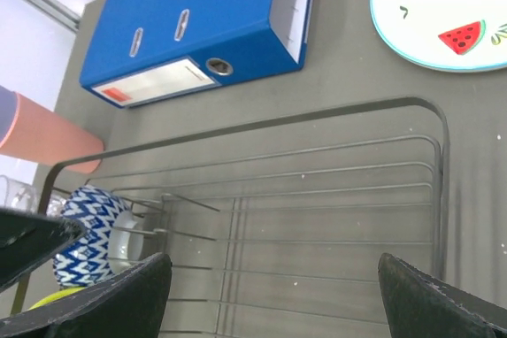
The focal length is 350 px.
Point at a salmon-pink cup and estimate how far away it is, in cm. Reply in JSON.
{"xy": [38, 135], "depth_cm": 46.5}
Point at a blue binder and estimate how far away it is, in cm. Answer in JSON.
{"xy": [156, 49], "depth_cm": 39.8}
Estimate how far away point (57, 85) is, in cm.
75.7
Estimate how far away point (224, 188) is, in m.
0.396
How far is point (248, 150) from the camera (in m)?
0.392
